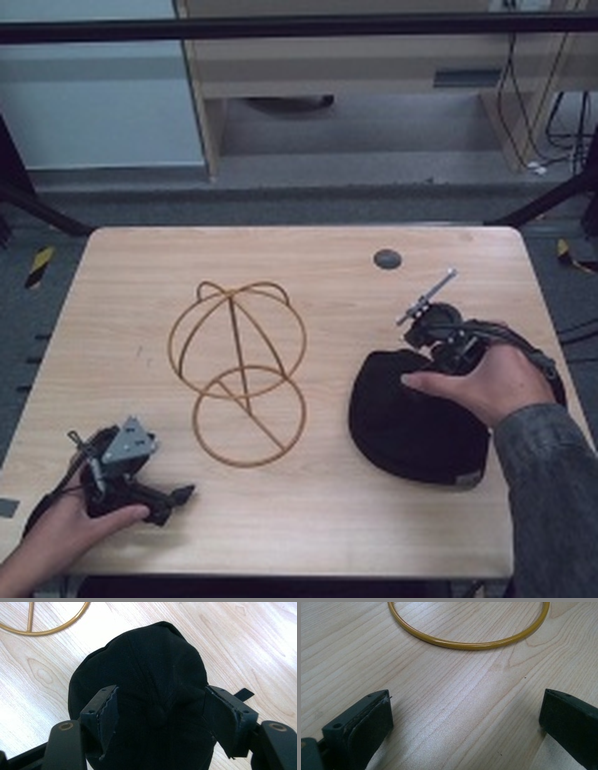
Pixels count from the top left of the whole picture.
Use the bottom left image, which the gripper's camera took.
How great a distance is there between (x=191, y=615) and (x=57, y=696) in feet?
0.743

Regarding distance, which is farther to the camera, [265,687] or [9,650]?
[265,687]

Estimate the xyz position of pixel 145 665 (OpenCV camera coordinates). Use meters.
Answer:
(-0.002, -0.017, 0.131)

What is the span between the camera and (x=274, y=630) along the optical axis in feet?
0.809

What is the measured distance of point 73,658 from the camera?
0.209 meters

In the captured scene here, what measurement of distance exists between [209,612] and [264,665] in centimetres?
12.1

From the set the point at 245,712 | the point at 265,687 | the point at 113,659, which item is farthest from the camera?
the point at 265,687

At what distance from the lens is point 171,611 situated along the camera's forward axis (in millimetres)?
229

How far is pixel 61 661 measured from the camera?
0.207m

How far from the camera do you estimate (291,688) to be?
24.2 cm

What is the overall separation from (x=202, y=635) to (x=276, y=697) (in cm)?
15.3

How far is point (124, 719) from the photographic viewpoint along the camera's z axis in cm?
13.1

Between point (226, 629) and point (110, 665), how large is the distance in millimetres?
198

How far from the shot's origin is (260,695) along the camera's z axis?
0.236 m

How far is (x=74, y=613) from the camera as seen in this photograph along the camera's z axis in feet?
0.700

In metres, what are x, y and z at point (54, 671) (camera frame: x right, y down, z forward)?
(-0.128, -0.019, 0.205)

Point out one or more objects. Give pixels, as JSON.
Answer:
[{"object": "ring", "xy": [46, 632]}]

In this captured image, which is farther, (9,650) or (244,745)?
(9,650)
